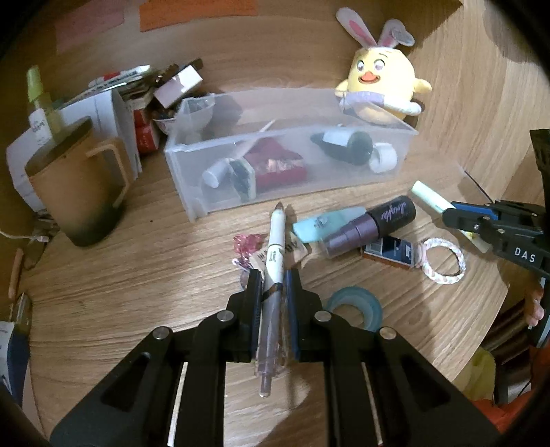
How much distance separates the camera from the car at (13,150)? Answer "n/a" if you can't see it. n/a
